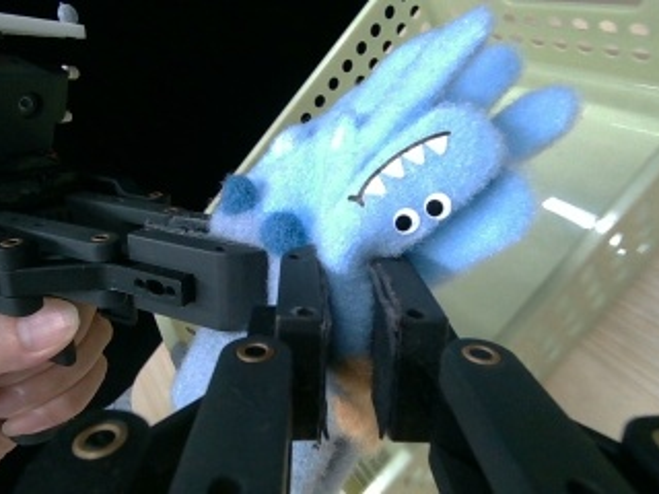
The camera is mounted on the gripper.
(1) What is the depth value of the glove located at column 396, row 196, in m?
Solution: Looks like 0.09 meters.
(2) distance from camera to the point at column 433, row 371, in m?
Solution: 0.07 meters.
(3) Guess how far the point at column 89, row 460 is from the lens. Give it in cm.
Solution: Around 5 centimeters.
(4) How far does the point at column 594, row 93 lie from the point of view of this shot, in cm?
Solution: Depth: 27 centimeters.
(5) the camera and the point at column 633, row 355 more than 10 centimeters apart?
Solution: yes
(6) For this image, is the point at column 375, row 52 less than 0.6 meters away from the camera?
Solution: yes
